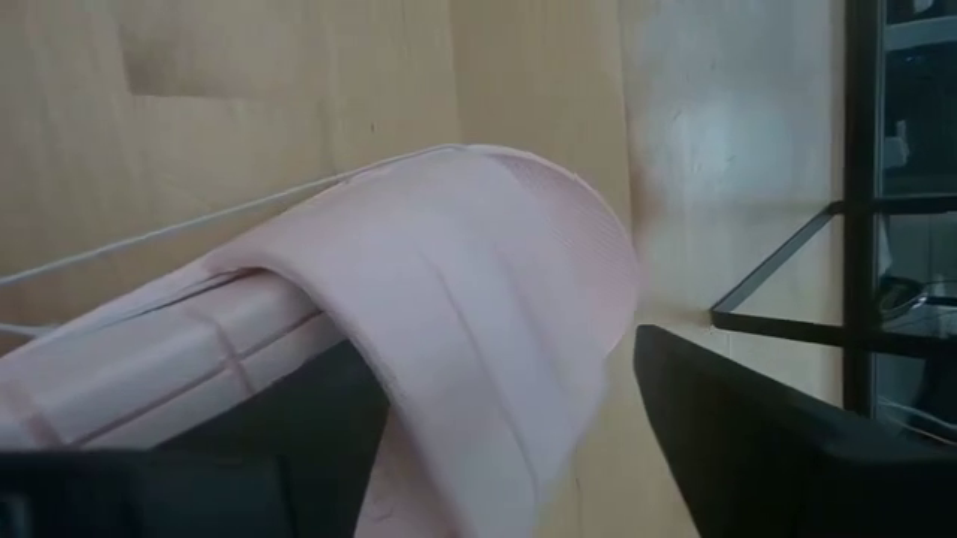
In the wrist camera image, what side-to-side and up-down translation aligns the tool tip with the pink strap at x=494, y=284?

0.7 cm left, then 1.3 cm up

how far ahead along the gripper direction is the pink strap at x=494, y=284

0.7 cm

